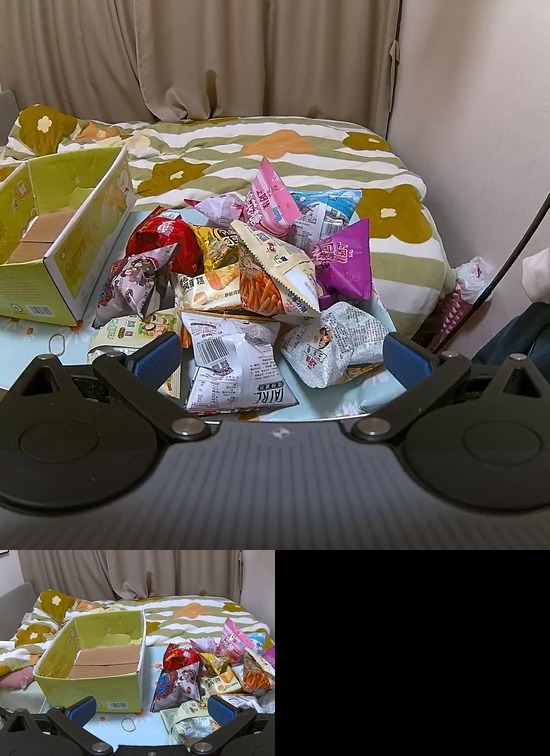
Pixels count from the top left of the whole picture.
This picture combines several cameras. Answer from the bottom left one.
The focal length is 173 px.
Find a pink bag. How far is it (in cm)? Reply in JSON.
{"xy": [231, 640], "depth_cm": 44.6}
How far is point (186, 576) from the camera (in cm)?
148.0
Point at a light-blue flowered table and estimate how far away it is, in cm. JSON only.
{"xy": [108, 726], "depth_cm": 36.4}
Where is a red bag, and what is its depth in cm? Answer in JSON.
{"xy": [178, 656], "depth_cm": 43.4}
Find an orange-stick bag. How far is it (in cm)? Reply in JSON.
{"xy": [259, 675], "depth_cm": 30.7}
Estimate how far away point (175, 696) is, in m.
0.367
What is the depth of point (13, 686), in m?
0.726
